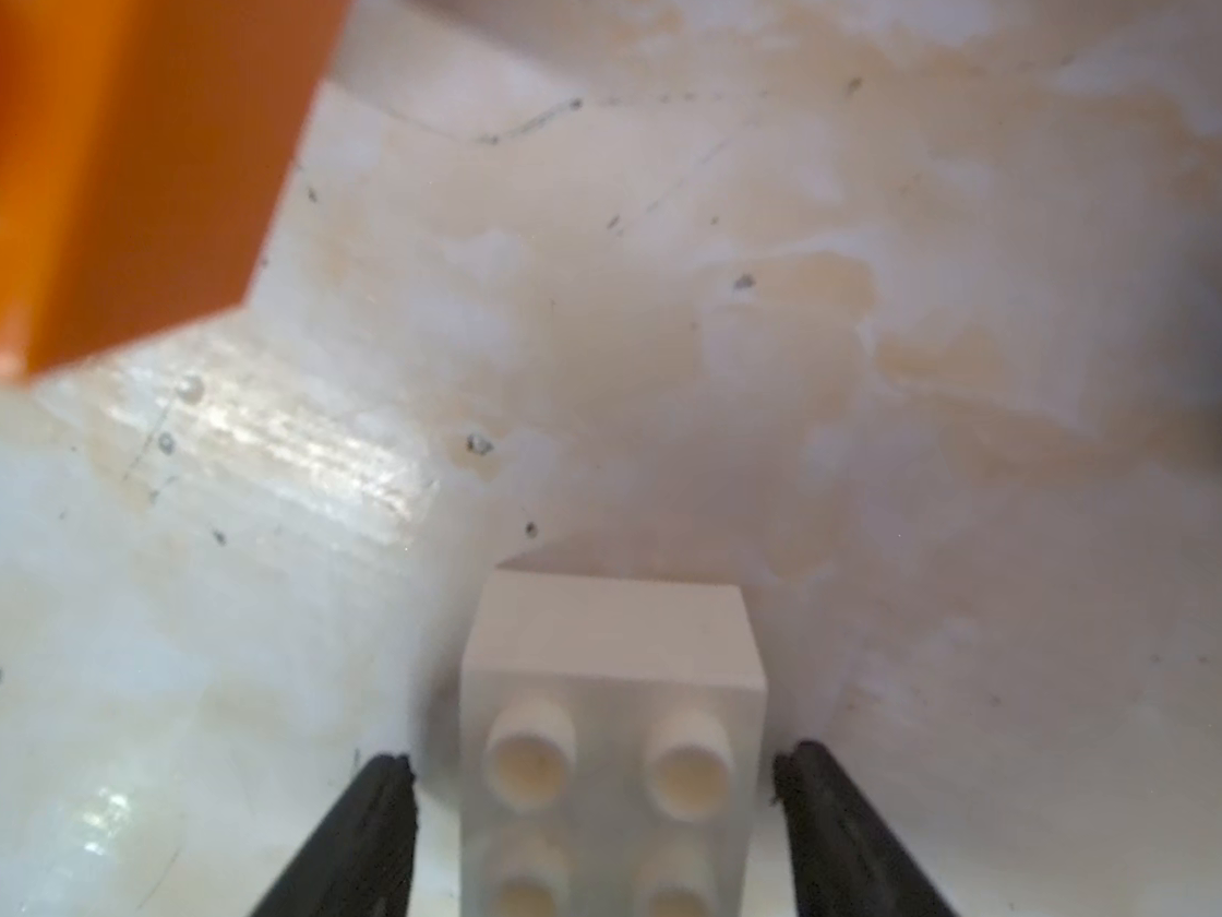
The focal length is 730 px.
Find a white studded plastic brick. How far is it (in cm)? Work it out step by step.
Position in the image: (612, 676)
Edge pixels: (462, 813), (754, 813)
Span in pixels = 754 - 462 = 292 px
True span: about 3.2 cm
Depth = focal length * true span / span in pixels = 730 * 3.2 / 292 = 8.0 cm
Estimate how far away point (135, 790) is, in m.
0.103
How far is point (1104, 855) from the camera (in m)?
0.102
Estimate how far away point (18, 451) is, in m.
0.093
